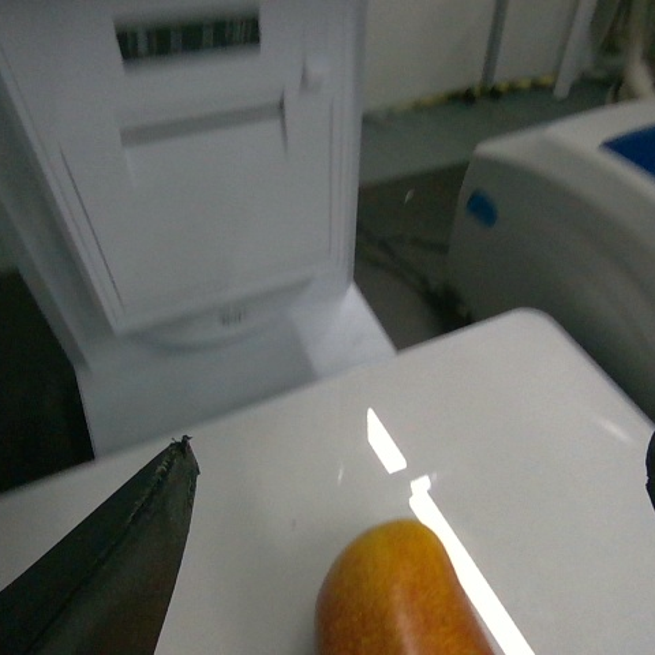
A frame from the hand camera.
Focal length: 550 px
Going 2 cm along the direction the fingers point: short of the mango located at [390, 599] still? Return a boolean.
true
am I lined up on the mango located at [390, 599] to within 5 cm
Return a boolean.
false
